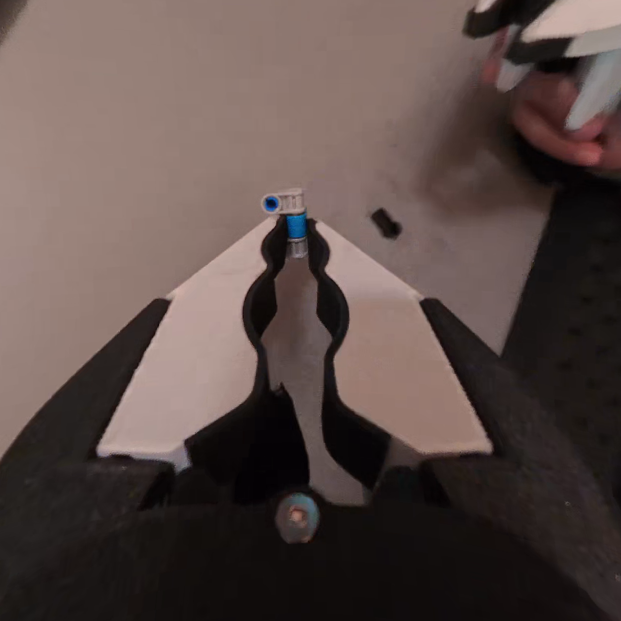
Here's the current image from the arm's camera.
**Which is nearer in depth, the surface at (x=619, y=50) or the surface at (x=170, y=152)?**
The surface at (x=619, y=50).

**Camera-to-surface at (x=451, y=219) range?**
Roughly 22.6 centimetres.

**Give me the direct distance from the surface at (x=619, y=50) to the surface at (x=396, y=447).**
Roughly 13.1 centimetres.

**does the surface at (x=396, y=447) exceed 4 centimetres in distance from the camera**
Yes.

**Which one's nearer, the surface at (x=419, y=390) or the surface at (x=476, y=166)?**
The surface at (x=419, y=390).

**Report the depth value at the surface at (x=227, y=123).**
Roughly 17.3 centimetres.

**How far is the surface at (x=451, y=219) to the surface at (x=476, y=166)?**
Roughly 4.0 centimetres.

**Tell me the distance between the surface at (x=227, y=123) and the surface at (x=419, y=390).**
Roughly 15.1 centimetres.

